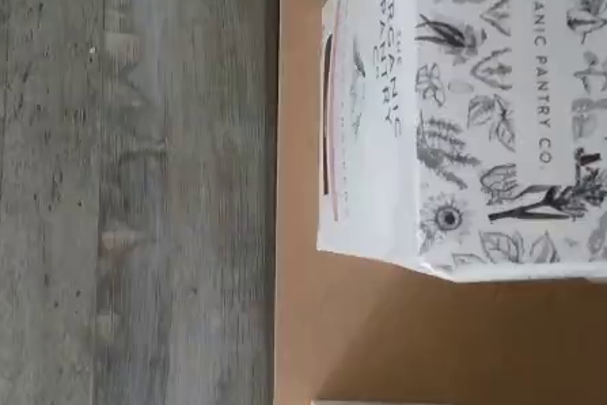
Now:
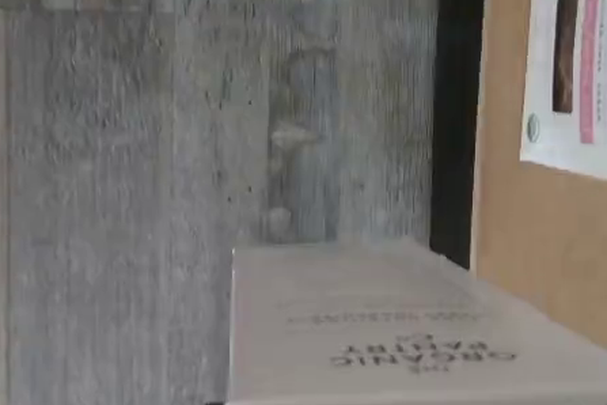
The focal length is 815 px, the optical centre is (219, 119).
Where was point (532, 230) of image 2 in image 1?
[335, 324]
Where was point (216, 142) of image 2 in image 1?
[44, 244]
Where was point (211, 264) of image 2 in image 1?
[35, 373]
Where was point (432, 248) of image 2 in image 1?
[267, 355]
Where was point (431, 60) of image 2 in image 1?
[261, 161]
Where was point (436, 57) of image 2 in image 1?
[265, 158]
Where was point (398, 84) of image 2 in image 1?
[229, 186]
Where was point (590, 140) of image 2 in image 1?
[337, 218]
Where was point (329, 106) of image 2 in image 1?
[159, 208]
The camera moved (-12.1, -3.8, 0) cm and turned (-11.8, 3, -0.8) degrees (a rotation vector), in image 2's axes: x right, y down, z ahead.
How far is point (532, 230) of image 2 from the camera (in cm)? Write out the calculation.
In image 1: (335, 324)
Lens distortion: small
Without the rotation = (335, 324) rotated by (11.8, -3, 0.8) degrees = (287, 153)
Parallax in x = 287 - 532 = -245 px
Pixels from centre = 287 - 219 = 68 px
Depth = (focal length · move right - pixels from centre · move ahead) / parallax = (815 · (-12.1) - 68 · 0) / (-245) = (-9861.5 - 0) / (-245) = -9861.5 / (-245) = 40.3 cm
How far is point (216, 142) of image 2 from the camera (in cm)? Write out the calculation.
In image 1: (44, 244)
Lens distortion: small
Without the rotation = (44, 244) rotated by (11.8, -3, 0.8) degrees = (0, 73)
Parallax in x = 0 - 216 = -216 px
Pixels from centre = 0 - 219 = -219 px
Depth = (focal length · move right - pixels from centre · move ahead) / parallax = (815 · (-12.1) - (-219) · 0) / (-216) = (-9861.5 - 0) / (-216) = -9861.5 / (-216) = 45.7 cm
